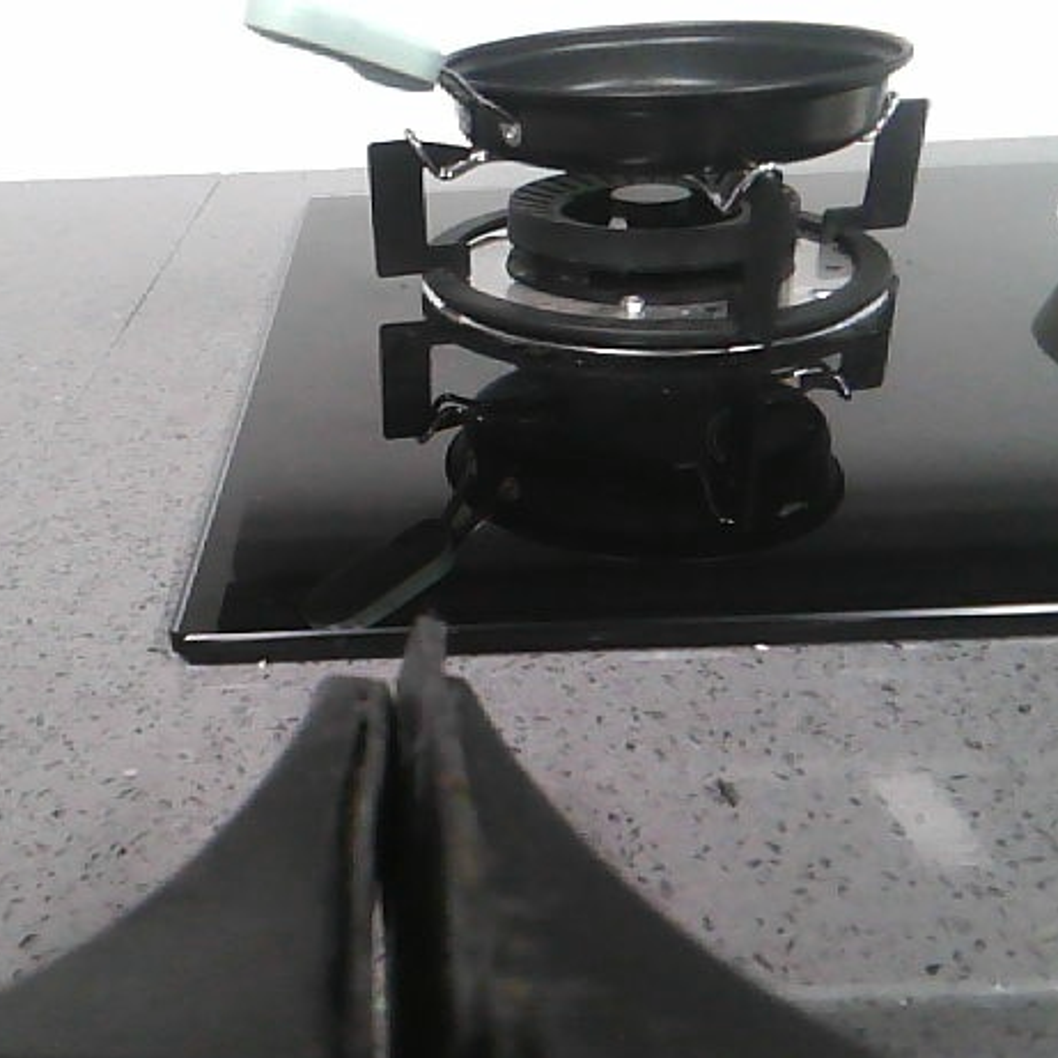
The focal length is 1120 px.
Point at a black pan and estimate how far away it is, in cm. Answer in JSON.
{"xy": [604, 69], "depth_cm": 48.3}
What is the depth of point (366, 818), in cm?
9.4
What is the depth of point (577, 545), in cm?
27.7
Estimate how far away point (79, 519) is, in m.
0.308
